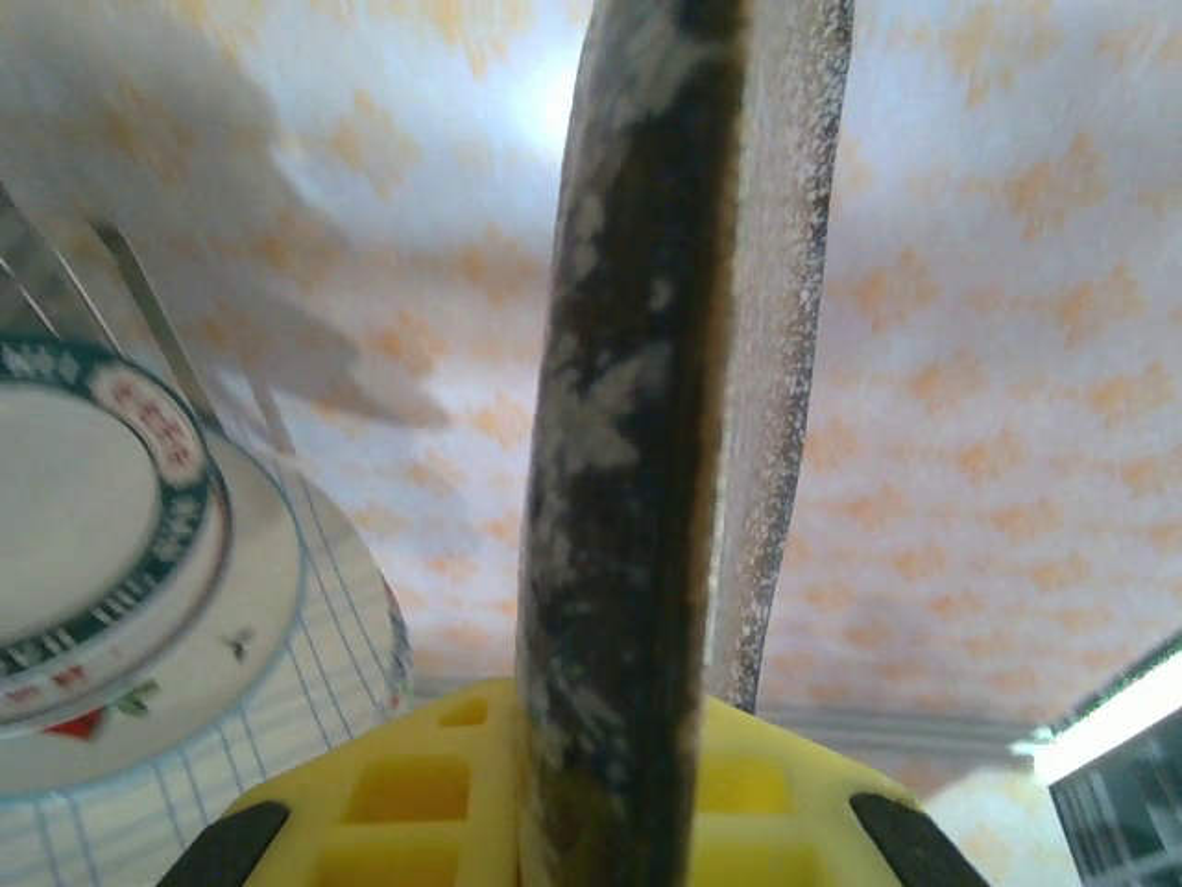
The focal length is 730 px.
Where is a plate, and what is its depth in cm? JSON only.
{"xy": [108, 516], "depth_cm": 31.8}
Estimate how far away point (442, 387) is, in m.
0.53
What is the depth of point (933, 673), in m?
0.81
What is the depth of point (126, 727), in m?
0.33
